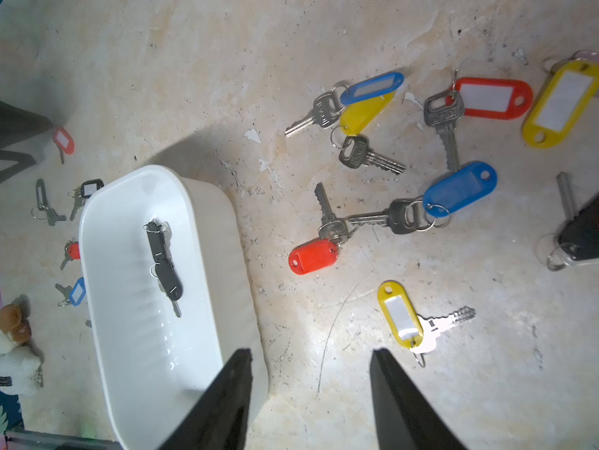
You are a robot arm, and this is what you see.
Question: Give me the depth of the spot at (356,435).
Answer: about 8.6 in

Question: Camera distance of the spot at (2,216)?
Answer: about 19.0 in

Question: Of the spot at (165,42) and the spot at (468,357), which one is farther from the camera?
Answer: the spot at (165,42)

